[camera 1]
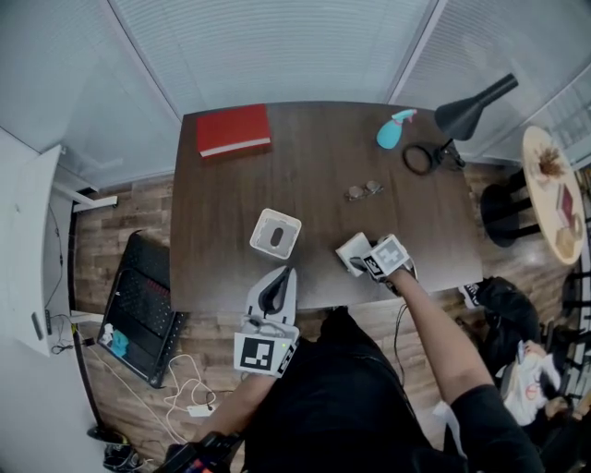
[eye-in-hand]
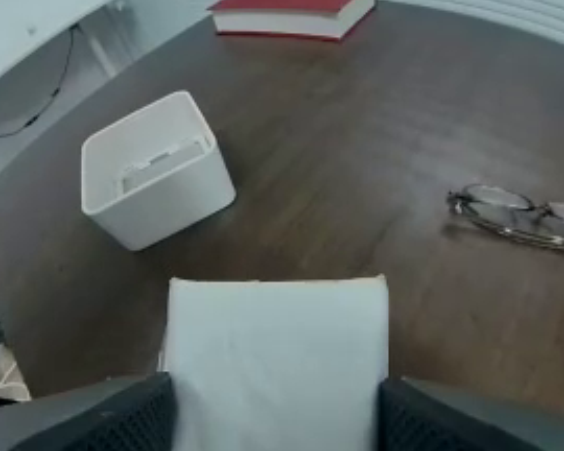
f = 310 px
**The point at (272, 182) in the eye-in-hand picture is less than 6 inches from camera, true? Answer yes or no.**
No

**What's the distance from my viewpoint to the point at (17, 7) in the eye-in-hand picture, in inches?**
Close to 42.8 inches.

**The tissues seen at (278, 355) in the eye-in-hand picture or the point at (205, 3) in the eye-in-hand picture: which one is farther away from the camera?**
The point at (205, 3) in the eye-in-hand picture is further.

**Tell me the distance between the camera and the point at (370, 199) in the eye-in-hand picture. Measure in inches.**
The depth is 11.2 inches.

